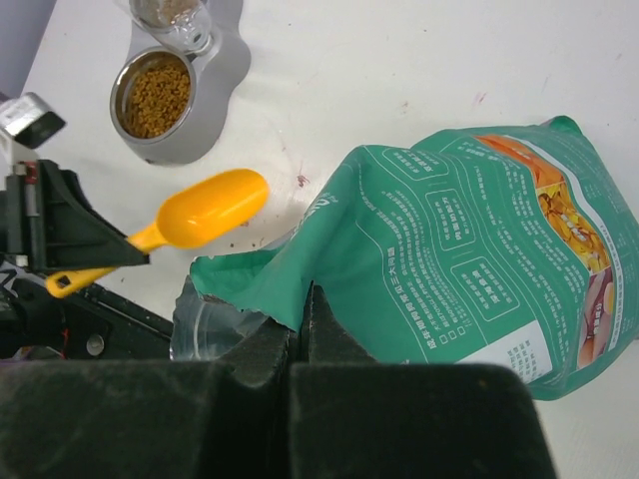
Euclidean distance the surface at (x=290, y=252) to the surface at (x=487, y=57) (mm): 426
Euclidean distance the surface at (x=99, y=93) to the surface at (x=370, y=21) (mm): 427
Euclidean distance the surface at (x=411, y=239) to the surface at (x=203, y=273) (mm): 93
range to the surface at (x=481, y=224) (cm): 20.5
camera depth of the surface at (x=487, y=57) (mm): 443
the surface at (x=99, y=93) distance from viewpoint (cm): 60.5
